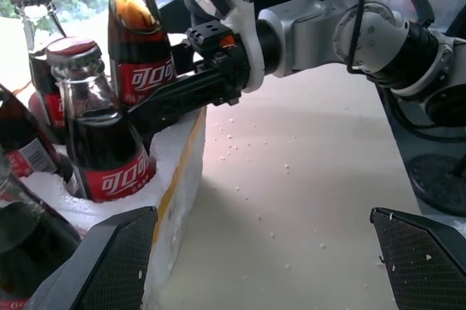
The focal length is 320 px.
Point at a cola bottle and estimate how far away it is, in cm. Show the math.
Position in the image: (113, 167)
Opposite edges: (74, 38), (122, 197)
Span in the image = sqrt((122 - 74)^2 + (197 - 38)^2) = 166 px
Actual span: about 9.6 cm
Distance from the camera = focal length * actual span / span in the image = 320 * 9.6 / 166 = 18.5 cm
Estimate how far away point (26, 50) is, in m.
0.238
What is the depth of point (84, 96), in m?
0.174
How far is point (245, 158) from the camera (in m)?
0.377
